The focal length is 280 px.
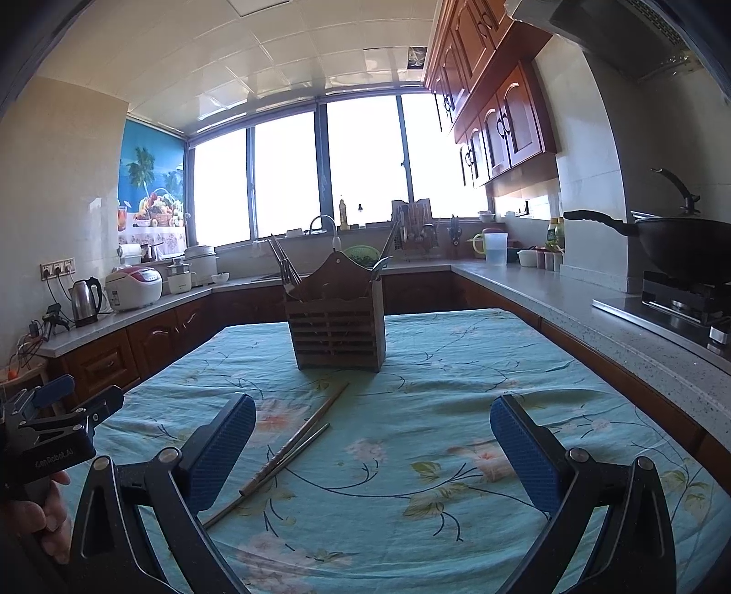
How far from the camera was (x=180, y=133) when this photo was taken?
173.0 centimetres

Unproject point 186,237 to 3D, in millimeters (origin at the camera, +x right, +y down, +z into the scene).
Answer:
(-1654, -681, 2057)

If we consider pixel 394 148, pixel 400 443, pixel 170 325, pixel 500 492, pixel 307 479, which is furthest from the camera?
pixel 394 148

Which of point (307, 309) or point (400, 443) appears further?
point (307, 309)

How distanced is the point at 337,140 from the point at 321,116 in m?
0.276

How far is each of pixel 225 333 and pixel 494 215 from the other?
2030mm

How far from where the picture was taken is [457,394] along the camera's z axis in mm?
328

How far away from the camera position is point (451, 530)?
0.147 m

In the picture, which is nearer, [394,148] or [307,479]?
[307,479]

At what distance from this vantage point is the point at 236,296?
1.496 meters

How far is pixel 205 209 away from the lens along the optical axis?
6.810ft

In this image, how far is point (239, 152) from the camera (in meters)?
1.944

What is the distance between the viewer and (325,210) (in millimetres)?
2032

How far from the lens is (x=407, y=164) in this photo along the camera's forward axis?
6.306 ft

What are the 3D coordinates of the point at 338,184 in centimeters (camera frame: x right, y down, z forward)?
(-24.9, -99.0, 199.2)

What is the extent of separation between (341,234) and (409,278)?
0.730m

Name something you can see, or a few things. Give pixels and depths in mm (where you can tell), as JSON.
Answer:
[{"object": "wooden chopstick", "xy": [319, 413], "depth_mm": 310}, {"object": "wooden utensil holder", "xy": [336, 329], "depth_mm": 419}, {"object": "dark wok", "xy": [685, 246]}, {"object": "metal chopstick", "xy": [286, 459], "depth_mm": 235}]

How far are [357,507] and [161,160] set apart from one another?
262.9cm
